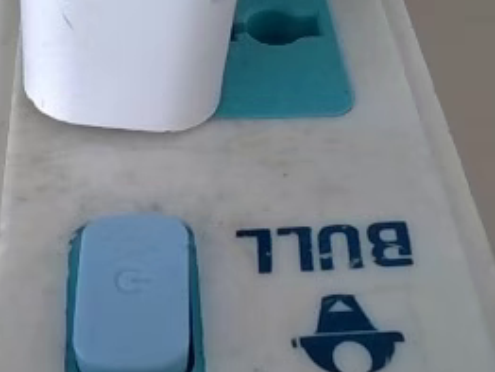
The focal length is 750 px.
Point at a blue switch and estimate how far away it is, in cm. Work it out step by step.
Pixel: (131, 321)
Opposite edges: (72, 303), (191, 303)
Span in pixels = 191 - 72 = 119 px
Real span ≈ 1.1 cm
Distance = focal length · real span / span in pixels = 750 · 1.1 / 119 = 6.9 cm
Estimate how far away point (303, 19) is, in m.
0.099
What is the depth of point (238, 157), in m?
0.086
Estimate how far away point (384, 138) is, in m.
0.088
